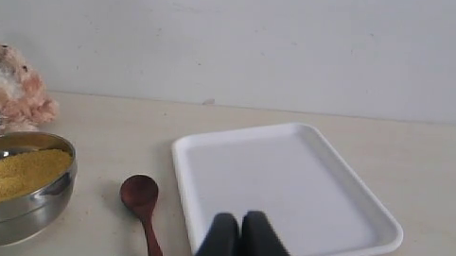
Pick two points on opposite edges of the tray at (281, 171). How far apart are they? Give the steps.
Real span ≈ 20.1 cm
Edge pixels: (183, 208), (367, 187)
Span in the image = √((367 − 183)² + (208 − 187)²) = 185 px
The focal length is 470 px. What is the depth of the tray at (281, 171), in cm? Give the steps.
Depth = focal length × real span / span in the image = 470 × 20.1 / 185 = 51.1 cm
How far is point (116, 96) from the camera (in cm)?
77.5
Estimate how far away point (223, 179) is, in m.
0.541
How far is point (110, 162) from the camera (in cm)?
58.2
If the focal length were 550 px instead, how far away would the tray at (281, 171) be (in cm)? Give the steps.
Depth = focal length × real span / span in the image = 550 × 20.1 / 185 = 59.8 cm
